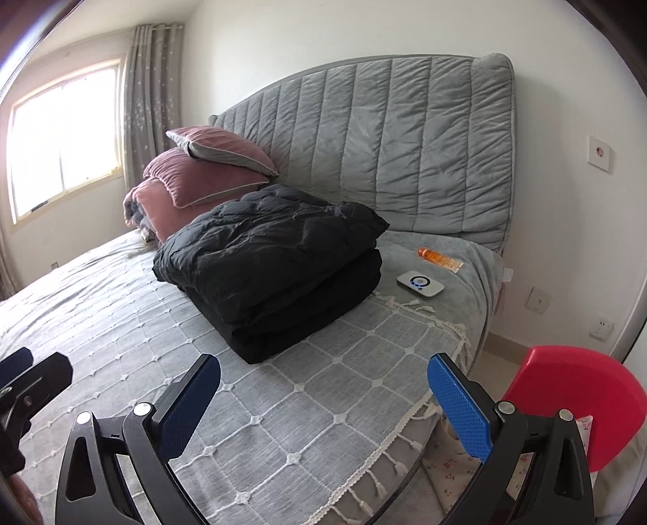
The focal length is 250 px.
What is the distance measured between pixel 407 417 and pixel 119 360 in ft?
1.52

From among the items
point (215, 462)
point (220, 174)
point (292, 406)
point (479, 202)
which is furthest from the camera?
point (220, 174)

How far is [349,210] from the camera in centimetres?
34.0

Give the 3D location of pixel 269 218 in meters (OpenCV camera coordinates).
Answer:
(-0.079, -0.089, 0.340)

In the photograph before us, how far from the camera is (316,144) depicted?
31.85 inches

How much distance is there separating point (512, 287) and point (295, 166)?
88.2 cm

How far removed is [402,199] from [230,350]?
0.60 meters

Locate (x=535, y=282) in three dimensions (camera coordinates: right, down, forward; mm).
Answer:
(620, 3, 539)

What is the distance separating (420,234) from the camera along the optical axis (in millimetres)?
644

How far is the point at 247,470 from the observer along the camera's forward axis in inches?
7.28

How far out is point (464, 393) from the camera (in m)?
0.07

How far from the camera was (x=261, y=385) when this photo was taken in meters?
0.28

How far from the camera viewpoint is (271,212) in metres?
0.36

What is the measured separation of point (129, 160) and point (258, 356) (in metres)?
2.40

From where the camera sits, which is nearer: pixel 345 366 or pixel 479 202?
pixel 345 366

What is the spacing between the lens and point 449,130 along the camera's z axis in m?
0.51

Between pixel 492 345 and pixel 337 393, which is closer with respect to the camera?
pixel 337 393

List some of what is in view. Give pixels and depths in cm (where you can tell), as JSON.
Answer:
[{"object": "grey curtain", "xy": [149, 101]}, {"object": "pale grey bedspread", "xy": [121, 322], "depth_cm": 41.0}, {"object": "orange tube", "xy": [439, 258], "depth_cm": 52.3}, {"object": "red seat", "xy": [574, 404]}, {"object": "grey channel-quilted headboard", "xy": [388, 141], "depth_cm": 63.2}, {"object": "black quilted jacket", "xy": [269, 266], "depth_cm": 26.8}]
